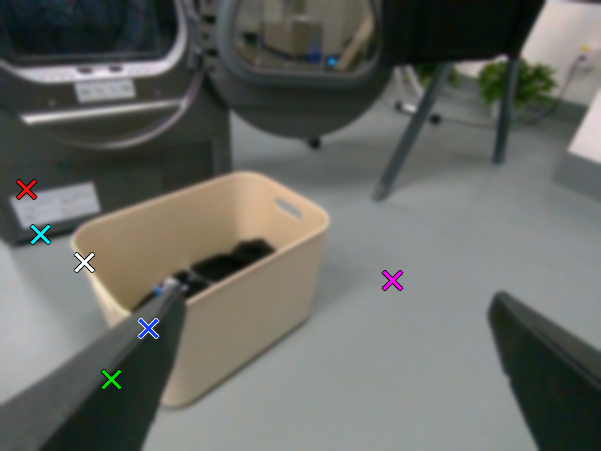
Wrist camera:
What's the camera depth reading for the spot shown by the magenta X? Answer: 94.0 centimeters
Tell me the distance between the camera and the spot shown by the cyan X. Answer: 97.5 centimeters
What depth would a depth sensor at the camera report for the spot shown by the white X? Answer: 55.9 centimeters
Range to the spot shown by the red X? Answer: 91.3 centimeters
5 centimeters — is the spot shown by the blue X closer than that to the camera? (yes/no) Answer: no
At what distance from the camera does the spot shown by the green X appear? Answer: 6.8 centimeters
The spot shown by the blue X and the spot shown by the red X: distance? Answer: 105.7 centimeters
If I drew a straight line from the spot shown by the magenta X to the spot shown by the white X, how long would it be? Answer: 67.8 centimeters
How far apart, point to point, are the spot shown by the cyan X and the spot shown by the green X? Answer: 111.3 centimeters
